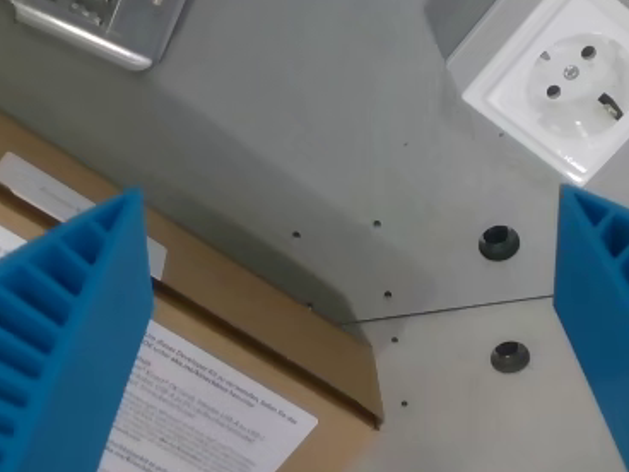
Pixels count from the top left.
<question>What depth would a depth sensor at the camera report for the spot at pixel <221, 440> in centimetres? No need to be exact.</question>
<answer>43 cm</answer>
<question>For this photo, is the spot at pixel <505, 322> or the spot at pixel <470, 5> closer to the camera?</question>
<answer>the spot at pixel <470, 5></answer>
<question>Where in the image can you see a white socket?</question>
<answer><578, 93></answer>
